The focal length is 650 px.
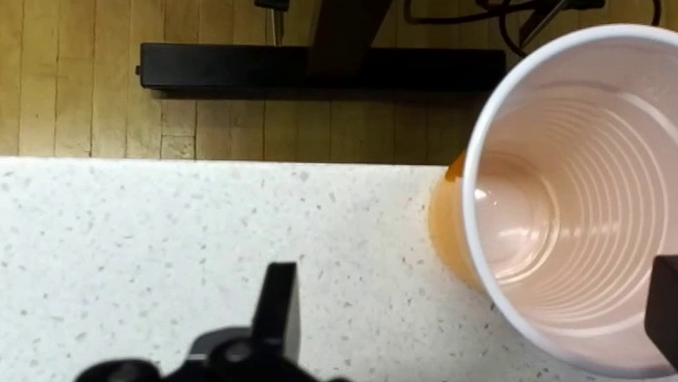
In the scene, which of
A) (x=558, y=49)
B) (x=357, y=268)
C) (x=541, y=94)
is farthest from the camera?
(x=357, y=268)

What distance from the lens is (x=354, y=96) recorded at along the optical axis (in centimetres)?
112.4

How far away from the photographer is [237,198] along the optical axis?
0.282m

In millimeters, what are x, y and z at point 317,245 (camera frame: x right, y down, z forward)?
(-9, 24, 283)

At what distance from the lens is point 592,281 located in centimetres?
24.0

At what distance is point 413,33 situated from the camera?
1118 millimetres

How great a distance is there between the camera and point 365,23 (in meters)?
0.801

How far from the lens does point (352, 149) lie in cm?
115.0

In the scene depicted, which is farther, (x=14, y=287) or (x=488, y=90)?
(x=488, y=90)

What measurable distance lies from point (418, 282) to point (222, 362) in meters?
0.183

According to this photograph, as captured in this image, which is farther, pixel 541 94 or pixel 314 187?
pixel 314 187

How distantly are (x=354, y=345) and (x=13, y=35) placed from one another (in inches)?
42.24

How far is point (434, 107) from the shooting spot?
1.163m

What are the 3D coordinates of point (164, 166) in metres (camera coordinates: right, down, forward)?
(-0.074, -0.010, 0.280)

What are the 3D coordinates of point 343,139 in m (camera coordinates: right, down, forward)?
(0.009, -0.090, 1.151)

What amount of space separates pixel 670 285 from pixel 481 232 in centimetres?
14.3

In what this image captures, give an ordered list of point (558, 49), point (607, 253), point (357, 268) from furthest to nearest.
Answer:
point (357, 268) > point (607, 253) > point (558, 49)

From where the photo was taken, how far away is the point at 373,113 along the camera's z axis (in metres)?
1.157

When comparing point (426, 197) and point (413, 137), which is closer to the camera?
point (426, 197)

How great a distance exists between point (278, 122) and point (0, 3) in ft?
1.675

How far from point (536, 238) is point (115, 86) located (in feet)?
3.245

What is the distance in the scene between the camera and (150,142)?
1.132 m

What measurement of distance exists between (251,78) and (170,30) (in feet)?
0.632
